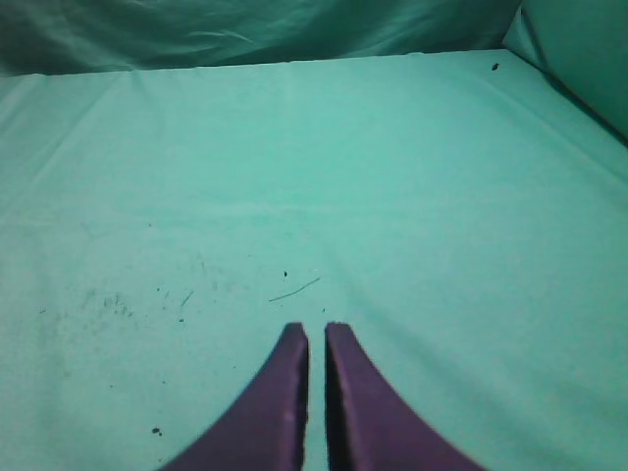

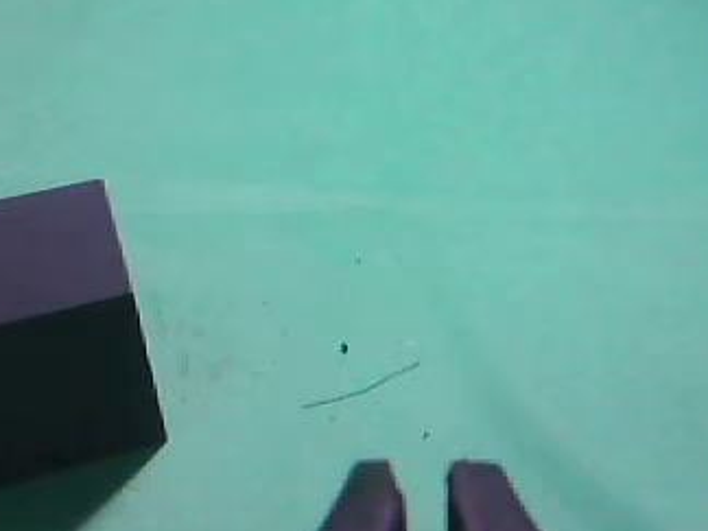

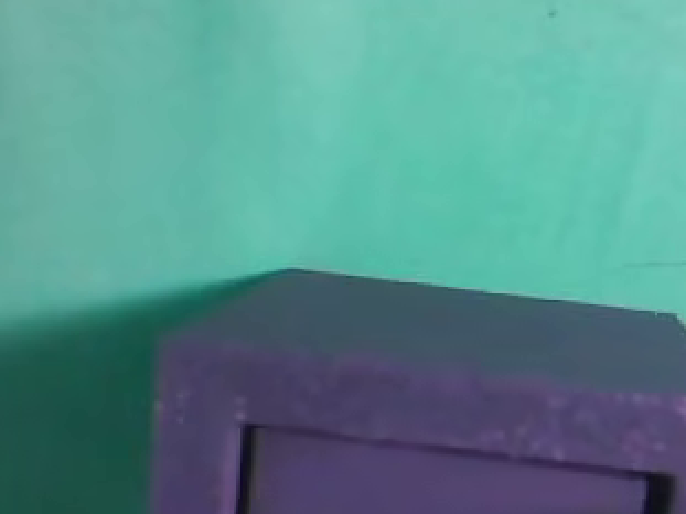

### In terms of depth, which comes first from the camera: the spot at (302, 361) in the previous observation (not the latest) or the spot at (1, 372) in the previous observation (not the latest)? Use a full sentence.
In the comparison between the spot at (302, 361) in the previous observation (not the latest) and the spot at (1, 372) in the previous observation (not the latest), the closer to the camera is the spot at (1, 372) in the previous observation (not the latest).

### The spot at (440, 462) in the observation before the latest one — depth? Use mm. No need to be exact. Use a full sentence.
The distance from the camera to the spot at (440, 462) in the observation before the latest one comes out to 298 mm.

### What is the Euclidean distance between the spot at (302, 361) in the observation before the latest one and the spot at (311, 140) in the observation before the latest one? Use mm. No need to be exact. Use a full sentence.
A string stretched from the spot at (302, 361) in the observation before the latest one to the spot at (311, 140) in the observation before the latest one would measure 125 mm.

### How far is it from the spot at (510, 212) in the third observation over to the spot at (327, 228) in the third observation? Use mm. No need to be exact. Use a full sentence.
A string stretched from the spot at (510, 212) in the third observation to the spot at (327, 228) in the third observation would measure 39 mm.

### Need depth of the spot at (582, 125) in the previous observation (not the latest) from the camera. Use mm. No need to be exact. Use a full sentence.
From the lens, the spot at (582, 125) in the previous observation (not the latest) is about 427 mm away.

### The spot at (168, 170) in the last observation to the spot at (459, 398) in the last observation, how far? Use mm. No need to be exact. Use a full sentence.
The segment joining the spot at (168, 170) in the last observation and the spot at (459, 398) in the last observation has a length of 108 mm.

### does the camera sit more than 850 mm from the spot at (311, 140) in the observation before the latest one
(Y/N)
N

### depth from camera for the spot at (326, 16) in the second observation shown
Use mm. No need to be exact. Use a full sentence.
Measured from the camera, the spot at (326, 16) in the second observation shown is 514 mm away.

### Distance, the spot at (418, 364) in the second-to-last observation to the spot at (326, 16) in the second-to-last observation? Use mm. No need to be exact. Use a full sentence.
Measured point to point, the spot at (418, 364) in the second-to-last observation and the spot at (326, 16) in the second-to-last observation are 242 mm apart.

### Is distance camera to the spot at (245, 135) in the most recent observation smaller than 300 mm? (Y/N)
Y

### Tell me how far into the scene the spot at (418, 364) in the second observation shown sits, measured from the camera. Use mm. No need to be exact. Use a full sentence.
The camera is separated from the spot at (418, 364) in the second observation shown by 327 mm.

